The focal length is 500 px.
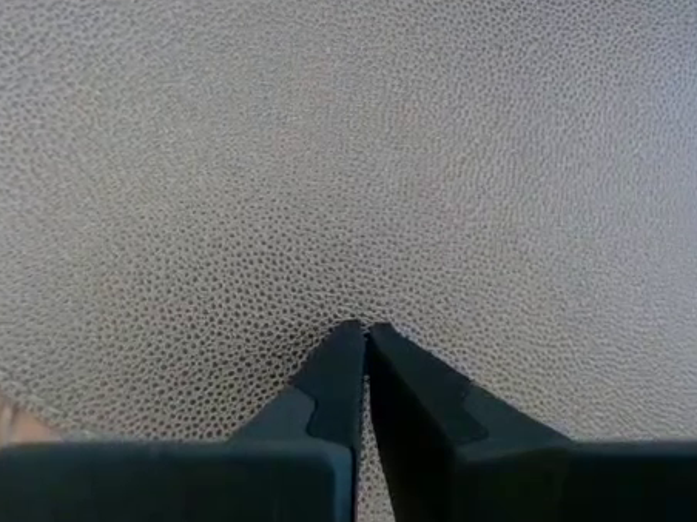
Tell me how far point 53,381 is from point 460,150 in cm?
10.1

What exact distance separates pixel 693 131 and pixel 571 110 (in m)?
0.036

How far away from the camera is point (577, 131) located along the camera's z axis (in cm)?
12.7

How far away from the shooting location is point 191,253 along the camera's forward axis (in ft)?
0.336

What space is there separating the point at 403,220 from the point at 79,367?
74 millimetres

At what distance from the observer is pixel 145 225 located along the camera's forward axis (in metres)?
0.100

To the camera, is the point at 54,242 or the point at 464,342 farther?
the point at 464,342

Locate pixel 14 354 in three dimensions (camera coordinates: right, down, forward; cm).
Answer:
(-6.4, 1.8, 9.2)

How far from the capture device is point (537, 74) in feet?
0.413

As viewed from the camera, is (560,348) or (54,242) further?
(560,348)

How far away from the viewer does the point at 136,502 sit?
34 millimetres

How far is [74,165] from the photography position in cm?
9.8

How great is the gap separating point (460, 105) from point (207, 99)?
0.059 m

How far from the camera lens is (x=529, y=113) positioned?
0.125 metres

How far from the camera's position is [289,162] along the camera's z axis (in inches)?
4.29

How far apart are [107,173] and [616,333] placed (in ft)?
0.405

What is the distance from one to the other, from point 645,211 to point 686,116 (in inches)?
1.17

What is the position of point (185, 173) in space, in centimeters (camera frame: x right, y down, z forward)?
(-3.4, -1.8, 10.3)

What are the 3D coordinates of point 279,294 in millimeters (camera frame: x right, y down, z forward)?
(-15, 7, 106)

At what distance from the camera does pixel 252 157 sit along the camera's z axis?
0.351ft
